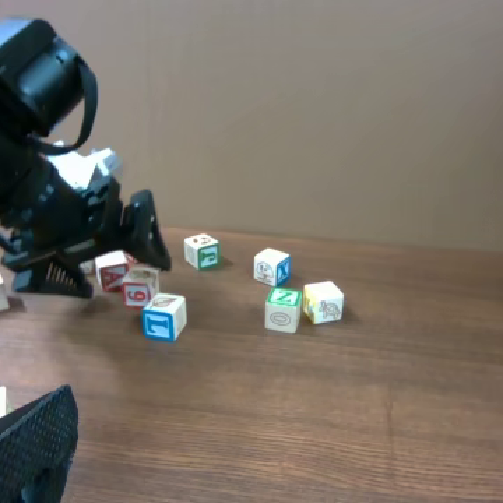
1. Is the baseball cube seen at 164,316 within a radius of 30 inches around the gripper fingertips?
Yes
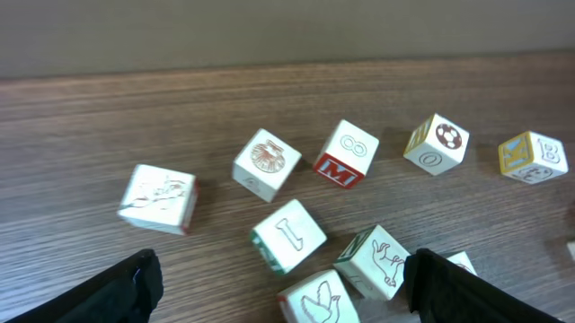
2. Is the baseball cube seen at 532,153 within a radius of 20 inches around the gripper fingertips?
Yes
